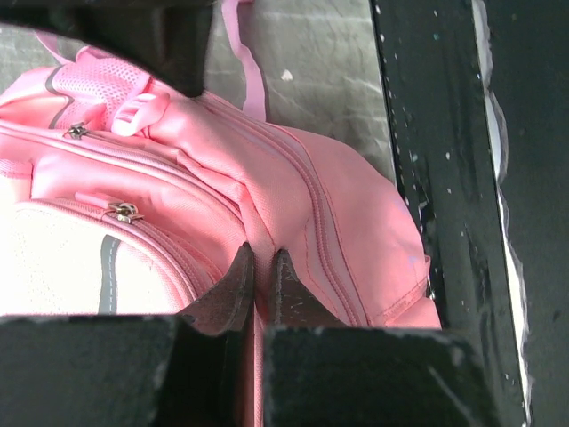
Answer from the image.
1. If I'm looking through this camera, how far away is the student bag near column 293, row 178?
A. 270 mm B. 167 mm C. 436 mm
B
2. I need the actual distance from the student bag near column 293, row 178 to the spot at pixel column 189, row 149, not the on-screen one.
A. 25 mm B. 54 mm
B
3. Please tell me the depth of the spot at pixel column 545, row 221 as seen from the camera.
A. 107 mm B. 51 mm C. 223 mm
C
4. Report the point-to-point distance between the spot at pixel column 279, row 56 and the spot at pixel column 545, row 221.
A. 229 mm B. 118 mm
A
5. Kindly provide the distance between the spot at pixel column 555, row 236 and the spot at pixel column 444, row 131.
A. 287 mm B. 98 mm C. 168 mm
B
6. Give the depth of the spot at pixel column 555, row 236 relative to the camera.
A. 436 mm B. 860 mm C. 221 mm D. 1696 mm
C
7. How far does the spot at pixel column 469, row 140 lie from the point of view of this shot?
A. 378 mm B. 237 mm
B
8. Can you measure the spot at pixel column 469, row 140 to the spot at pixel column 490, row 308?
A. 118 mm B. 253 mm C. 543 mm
A
